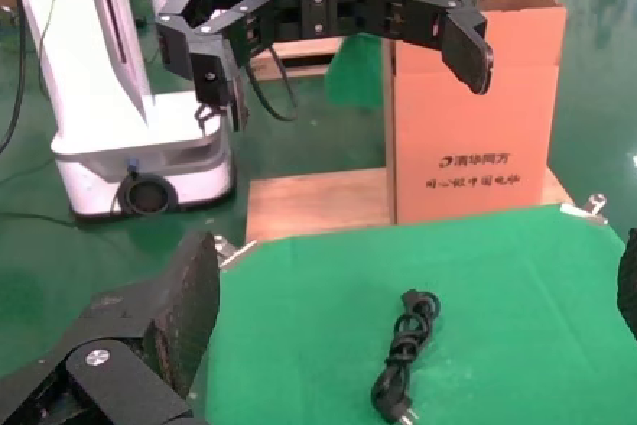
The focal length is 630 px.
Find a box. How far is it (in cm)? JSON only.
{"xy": [465, 138], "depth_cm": 159.8}
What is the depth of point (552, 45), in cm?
147.4
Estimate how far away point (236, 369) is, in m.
0.754
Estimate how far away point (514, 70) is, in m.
1.499
